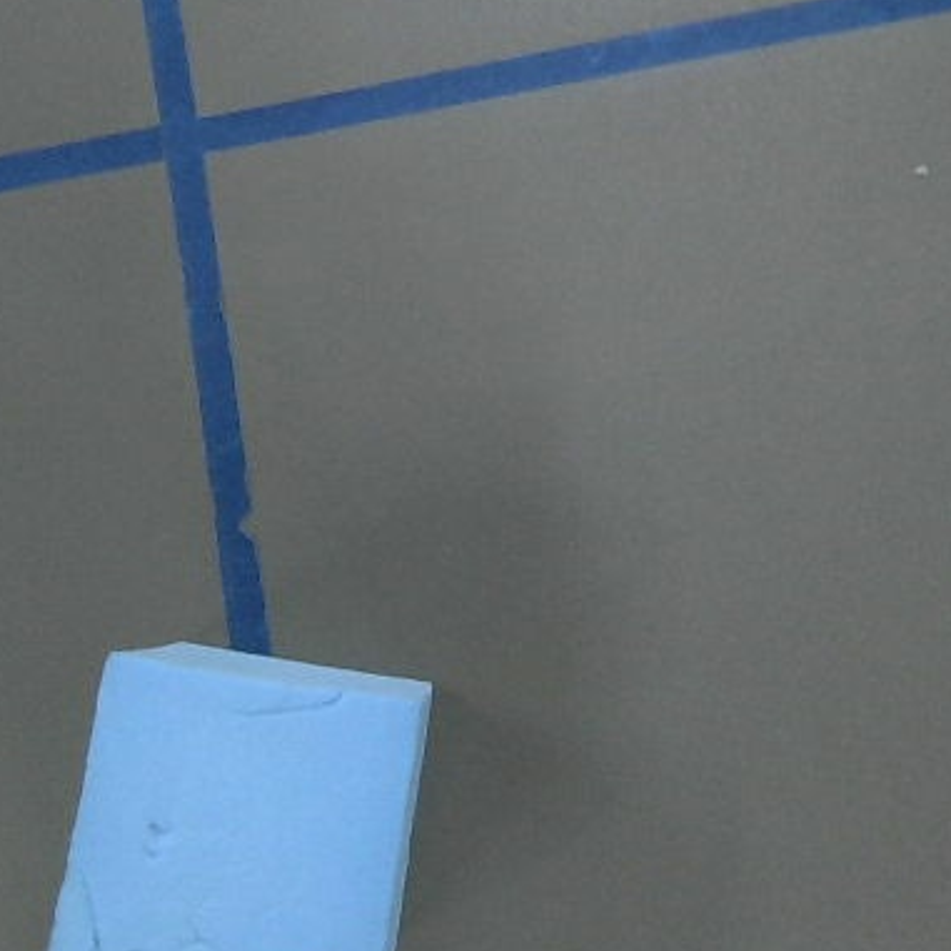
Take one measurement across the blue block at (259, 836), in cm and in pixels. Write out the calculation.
Physical size ~ 6.0 cm
Edges: (80, 807), (405, 860)
Size in the image = sqrt((405 - 80)**2 + (860 - 807)**2) = 329 px
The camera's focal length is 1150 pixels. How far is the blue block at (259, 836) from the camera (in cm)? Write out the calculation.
Distance from the camera = focal length * physical size / size in the image = 1150 * 6.0 / 329 = 21.0 cm
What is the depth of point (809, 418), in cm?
27.4
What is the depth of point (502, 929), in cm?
26.2
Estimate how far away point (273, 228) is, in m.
0.293
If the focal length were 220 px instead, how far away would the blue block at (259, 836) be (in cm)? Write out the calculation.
Distance from the camera = focal length * physical size / size in the image = 220 * 6.0 / 329 = 4.0 cm
